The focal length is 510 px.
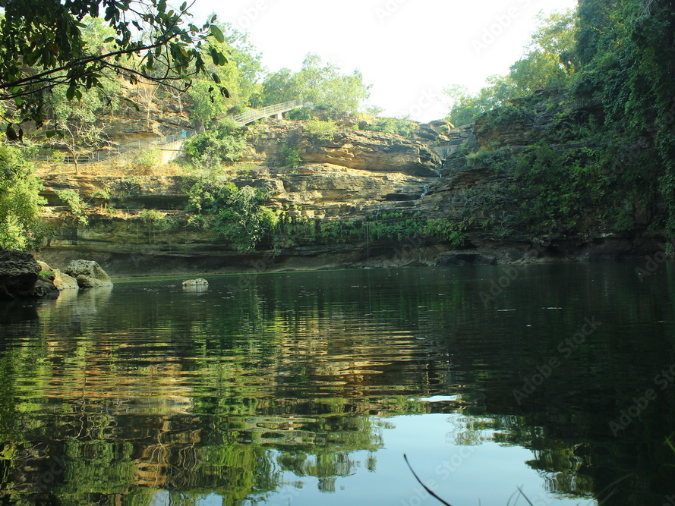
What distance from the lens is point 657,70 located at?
20.1m

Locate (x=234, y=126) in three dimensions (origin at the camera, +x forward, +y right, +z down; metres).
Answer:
(42.12, -8.40, -10.39)

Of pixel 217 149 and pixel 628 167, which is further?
pixel 217 149

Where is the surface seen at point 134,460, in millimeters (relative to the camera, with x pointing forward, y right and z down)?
(2493, -982, 1004)

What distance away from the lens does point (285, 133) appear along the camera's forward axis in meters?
43.7

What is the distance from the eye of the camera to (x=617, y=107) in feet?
85.6

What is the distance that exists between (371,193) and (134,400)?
3610 centimetres

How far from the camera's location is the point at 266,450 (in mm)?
2553

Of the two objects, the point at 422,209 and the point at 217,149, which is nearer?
the point at 422,209

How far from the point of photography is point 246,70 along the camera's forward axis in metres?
54.8

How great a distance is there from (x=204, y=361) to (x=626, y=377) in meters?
3.57

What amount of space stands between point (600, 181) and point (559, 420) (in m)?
28.4

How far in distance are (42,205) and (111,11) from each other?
3109 cm

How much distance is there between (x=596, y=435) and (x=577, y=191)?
29.4 m

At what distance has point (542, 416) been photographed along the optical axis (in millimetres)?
2893

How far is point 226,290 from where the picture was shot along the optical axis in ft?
54.4

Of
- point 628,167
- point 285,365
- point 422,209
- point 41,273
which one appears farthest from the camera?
point 422,209

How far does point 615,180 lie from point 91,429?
29.5m

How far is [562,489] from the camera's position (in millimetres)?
2066

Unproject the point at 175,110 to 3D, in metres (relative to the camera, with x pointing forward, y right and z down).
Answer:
(44.72, -14.12, -12.41)

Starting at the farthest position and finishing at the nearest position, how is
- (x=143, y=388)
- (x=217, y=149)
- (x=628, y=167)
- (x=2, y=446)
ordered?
1. (x=217, y=149)
2. (x=628, y=167)
3. (x=143, y=388)
4. (x=2, y=446)

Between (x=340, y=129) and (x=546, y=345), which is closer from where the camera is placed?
(x=546, y=345)

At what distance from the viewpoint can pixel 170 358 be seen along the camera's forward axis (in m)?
5.18
